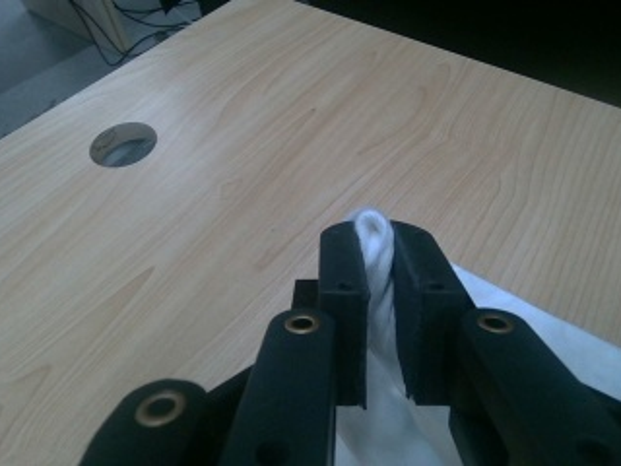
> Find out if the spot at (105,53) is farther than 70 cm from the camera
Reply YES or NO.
YES
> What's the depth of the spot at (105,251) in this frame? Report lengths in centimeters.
About 26.6 cm from the camera.
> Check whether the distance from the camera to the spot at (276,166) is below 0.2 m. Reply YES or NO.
NO
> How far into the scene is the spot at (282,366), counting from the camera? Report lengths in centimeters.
The spot at (282,366) sits about 6.2 cm away.
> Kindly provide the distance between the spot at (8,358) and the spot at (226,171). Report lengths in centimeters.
It's about 16.6 cm.
